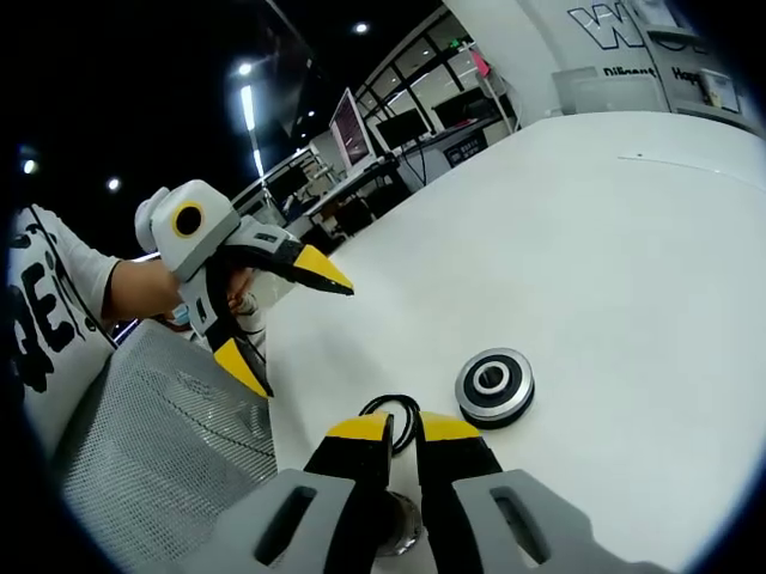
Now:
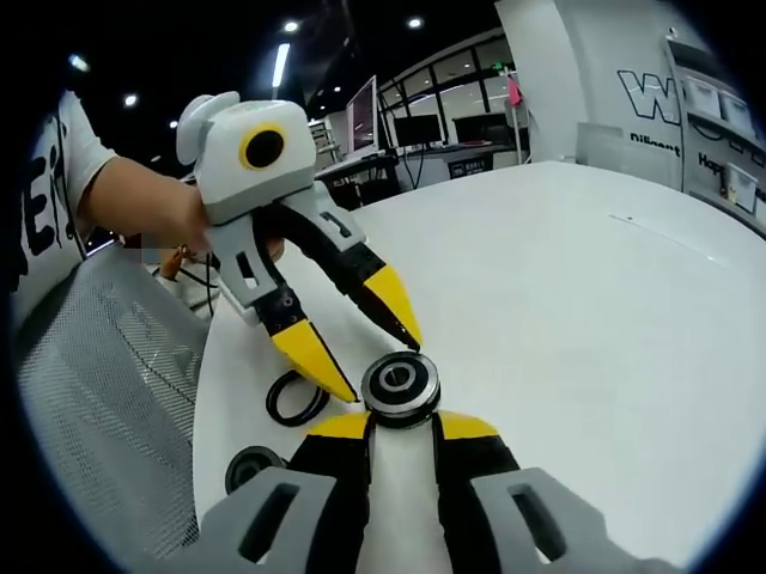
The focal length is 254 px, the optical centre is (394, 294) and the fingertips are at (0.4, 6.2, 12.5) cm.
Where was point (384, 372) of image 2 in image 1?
[477, 375]
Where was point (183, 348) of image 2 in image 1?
[242, 404]
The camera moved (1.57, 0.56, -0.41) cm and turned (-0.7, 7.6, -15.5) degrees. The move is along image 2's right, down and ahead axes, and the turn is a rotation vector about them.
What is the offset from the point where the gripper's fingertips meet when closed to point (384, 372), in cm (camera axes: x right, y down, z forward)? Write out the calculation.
Match in image 1: (477, 375)
Lens distortion: too large to triangulate
Estimated depth ≈ 13.1 cm
Right of the camera ≈ -0.5 cm
Down from the camera ≈ 4.2 cm
Offset = (right, down, depth) − fingertips = (-0.5, 4.2, 13.1) − (0.4, 6.2, 12.5) = (-0.9, -2.0, 0.6) cm
If I closed now, would that point be between the fingertips? no
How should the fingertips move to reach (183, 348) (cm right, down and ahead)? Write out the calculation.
Match in image 1: (242, 404)
Lens distortion: too large to triangulate
Estimated depth ≈ 21.5 cm
Right of the camera ≈ -24.7 cm
Down from the camera ≈ 6.4 cm
Offset = (right, down, depth) − fingertips = (-24.7, 6.4, 21.5) − (0.4, 6.2, 12.5) = (-25.1, 0.2, 9.0) cm
If I closed now, would that point be between the fingertips? no
